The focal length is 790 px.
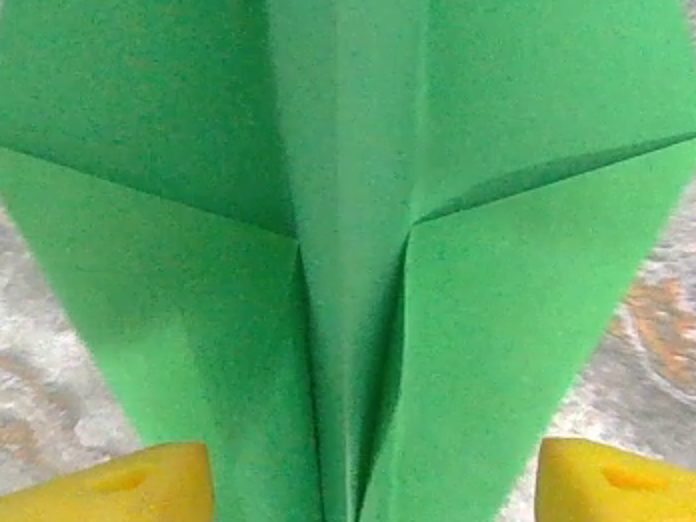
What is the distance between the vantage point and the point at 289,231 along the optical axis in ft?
0.386

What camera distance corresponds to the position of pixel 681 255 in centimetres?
14.2

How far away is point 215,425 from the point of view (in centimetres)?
12.3

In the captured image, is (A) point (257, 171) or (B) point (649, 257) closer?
(A) point (257, 171)

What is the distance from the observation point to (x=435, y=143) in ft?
0.393

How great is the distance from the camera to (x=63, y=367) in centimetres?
14.5

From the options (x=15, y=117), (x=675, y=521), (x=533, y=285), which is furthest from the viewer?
(x=533, y=285)

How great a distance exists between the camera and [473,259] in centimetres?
12.8

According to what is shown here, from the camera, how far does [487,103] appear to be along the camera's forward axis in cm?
12.0

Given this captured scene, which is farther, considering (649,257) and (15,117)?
(649,257)

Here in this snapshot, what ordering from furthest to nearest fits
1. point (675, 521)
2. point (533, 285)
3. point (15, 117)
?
point (533, 285) → point (15, 117) → point (675, 521)

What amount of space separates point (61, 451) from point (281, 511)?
0.047 metres

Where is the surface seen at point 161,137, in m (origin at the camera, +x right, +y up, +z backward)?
(-0.026, 0.018, -0.110)

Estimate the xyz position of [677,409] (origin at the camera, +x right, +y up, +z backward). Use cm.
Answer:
(6.1, -2.7, -14.8)

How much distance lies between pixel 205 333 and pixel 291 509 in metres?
0.032

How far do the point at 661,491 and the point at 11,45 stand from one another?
0.097 meters

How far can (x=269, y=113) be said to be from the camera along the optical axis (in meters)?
0.110

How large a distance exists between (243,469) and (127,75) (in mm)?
62

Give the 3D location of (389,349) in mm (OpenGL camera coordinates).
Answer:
(6, -14, -126)

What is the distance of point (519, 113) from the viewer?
12.2 cm

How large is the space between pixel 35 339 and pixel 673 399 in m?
0.118

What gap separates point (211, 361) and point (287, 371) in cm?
1.2
